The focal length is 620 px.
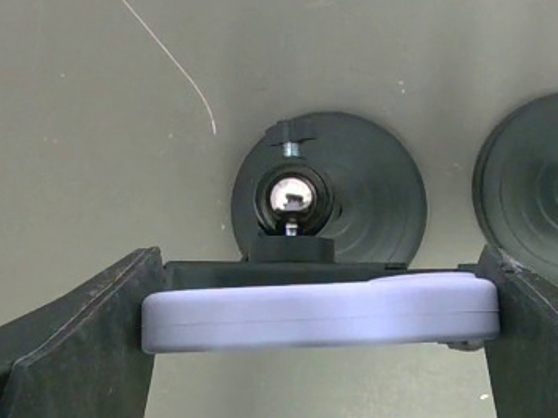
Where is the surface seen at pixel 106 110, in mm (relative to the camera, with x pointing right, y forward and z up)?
(-106, 382, 61)

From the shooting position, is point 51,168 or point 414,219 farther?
point 51,168

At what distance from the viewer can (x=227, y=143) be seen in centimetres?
37.2

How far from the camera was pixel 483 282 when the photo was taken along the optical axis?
0.129 meters

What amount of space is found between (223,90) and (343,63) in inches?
2.91

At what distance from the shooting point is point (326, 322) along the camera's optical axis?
0.421ft

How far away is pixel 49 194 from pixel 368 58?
212mm

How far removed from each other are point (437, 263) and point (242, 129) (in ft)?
0.460

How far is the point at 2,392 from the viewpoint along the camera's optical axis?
77 mm

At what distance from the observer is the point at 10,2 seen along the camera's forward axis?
39.0cm

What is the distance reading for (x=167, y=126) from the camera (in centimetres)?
37.7

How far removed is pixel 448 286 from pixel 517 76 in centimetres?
26.3

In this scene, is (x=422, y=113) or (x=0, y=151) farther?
(x=0, y=151)

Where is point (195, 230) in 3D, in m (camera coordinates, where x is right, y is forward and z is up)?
(-0.050, 0.375, -0.012)

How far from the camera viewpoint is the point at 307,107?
36.6cm

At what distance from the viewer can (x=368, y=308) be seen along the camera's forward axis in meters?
0.128

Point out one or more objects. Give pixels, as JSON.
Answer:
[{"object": "black phone stand", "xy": [330, 186]}]

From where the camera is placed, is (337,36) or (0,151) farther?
(0,151)
